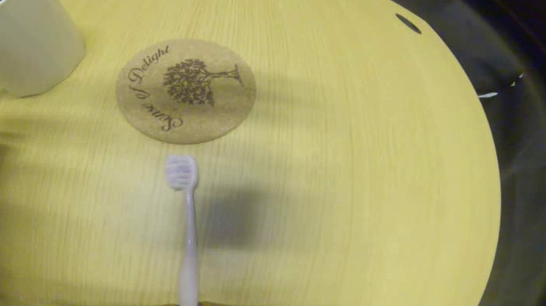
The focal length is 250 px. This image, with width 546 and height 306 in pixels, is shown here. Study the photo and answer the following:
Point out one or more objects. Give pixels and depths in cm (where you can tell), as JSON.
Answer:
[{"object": "cup", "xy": [13, 35]}, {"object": "pale toothbrush", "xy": [190, 276], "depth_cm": 11.9}, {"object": "round cork coaster", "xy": [184, 90], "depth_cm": 15.5}]

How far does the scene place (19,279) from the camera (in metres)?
0.079

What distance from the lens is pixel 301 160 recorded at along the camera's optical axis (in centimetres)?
16.6

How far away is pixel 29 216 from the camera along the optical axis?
98 mm

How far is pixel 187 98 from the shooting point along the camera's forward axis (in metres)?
0.154

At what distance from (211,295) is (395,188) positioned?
0.540ft

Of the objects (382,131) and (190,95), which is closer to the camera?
(190,95)

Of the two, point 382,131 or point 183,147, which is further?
point 382,131

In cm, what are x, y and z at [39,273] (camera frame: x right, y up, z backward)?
(-14.7, -8.4, -8.8)

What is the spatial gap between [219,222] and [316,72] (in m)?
0.155

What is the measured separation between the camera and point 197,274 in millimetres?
122

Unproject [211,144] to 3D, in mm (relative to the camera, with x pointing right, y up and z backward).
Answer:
(-38, 6, -152)

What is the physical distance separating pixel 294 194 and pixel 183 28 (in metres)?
0.176

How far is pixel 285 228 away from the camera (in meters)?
0.148

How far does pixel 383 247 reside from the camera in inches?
6.57

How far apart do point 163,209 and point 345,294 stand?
0.470ft

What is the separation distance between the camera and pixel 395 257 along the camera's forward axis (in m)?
0.168
